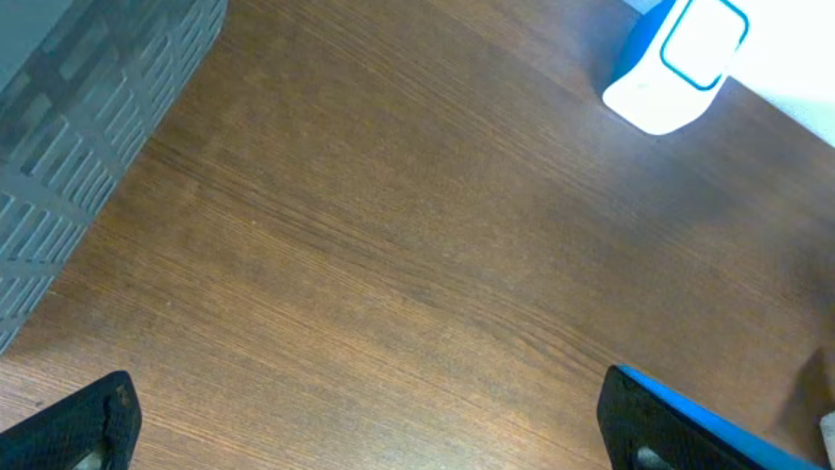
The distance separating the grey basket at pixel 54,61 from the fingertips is 6.0 in.
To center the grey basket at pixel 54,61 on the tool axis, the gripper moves 4.2 in to the left and 2.1 in up.
